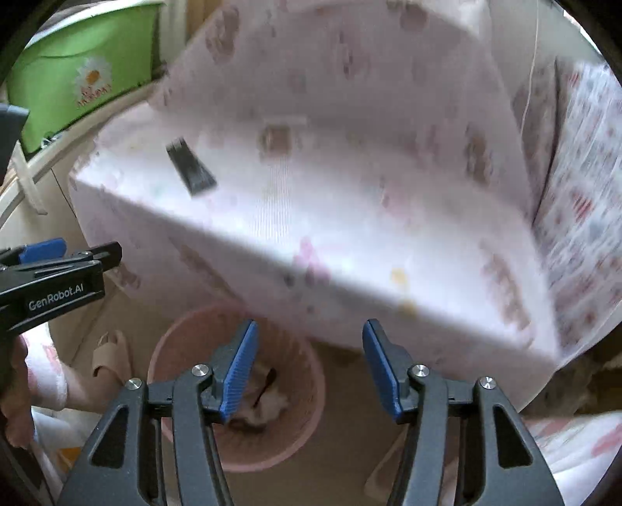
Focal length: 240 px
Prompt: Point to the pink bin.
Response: <187, 339>

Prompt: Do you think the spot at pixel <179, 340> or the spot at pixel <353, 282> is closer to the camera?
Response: the spot at pixel <353, 282>

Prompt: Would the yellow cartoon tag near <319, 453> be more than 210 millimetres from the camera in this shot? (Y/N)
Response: I'd need a view that shows the yellow cartoon tag, and this one doesn't.

